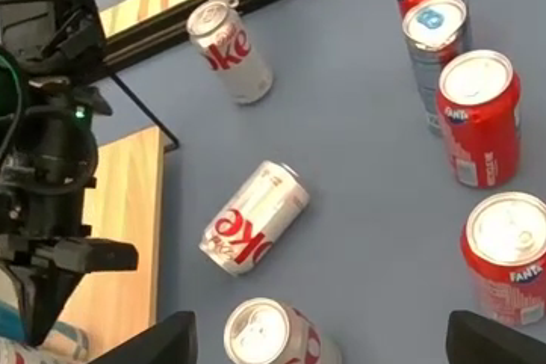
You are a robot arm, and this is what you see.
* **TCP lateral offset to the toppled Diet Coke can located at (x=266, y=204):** 0.022 metres to the left
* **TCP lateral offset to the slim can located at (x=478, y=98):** 0.144 metres to the right
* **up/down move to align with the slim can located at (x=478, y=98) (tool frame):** 0.035 metres up
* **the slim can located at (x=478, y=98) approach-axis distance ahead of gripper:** 0.296 metres
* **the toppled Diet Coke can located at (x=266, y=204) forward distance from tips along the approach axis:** 0.381 metres
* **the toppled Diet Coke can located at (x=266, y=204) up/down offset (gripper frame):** 0.072 metres down
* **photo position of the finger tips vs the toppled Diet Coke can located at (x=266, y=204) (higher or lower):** lower
